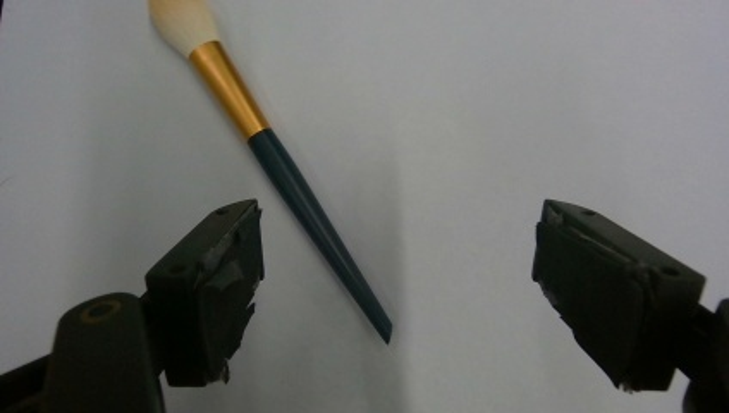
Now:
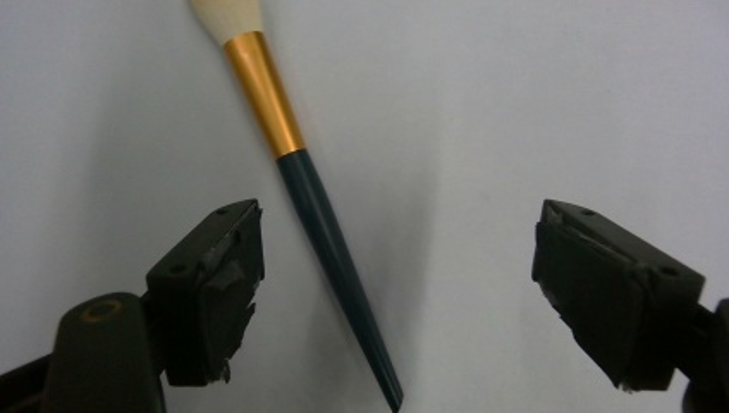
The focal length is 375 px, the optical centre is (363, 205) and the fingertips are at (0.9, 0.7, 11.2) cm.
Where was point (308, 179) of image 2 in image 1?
[281, 159]
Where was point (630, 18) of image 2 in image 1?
out of view
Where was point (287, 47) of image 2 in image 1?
[243, 51]
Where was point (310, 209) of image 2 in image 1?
[290, 188]
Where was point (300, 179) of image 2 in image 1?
[273, 159]
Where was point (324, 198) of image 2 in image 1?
[300, 178]
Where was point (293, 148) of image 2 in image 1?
[260, 128]
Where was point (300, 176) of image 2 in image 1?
[273, 156]
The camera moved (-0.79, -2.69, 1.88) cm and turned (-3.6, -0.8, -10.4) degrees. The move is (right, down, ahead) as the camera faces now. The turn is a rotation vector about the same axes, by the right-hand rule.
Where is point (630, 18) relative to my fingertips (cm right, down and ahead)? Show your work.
In image 1: out of view, so can't triangulate
Depth by eye ≈ 17.4 cm
Right of the camera ≈ 12.5 cm
Down from the camera ≈ -8.8 cm
From the fingertips = (right, down, depth) - fingertips = (12.5, -8.8, 17.4) - (0.9, 0.7, 11.2) = (11.6, -9.5, 6.2) cm
If I closed now, would that point be between the fingertips? no
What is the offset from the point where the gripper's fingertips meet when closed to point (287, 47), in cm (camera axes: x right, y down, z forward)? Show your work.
In image 1: (243, 51)
Lens distortion: small
With the camera's turn undone = (243, 51) rotated by (3.6, 0.8, 10.4) degrees = (278, 4)
Disparity in y = 4 - 47 = -43 px
Pixels from centre = 4 - 205 = -201 px
Depth = (focal length * move down - pixels from centre * move ahead) / disparity = (375 * (-2.69) - (-201) * 1.88) / (-43) = (-1008.75 - (-377.88)) / (-43) = -630.87 / (-43) = 14.7 cm
Right of the camera = (x - centre x) * depth / focal length = (287 - 363) * 14.7 / 375 = -3.0 cm
Down from the camera = (y - centre y) * depth / focal length = (47 - 205) * 14.7 / 375 = -6.2 cm
From the fingertips = (right, down, depth) - fingertips = (-3.0, -6.2, 14.7) - (0.9, 0.7, 11.2) = (-3.9, -6.9, 3.5) cm
If I closed now, would that point be between the fingertips? no
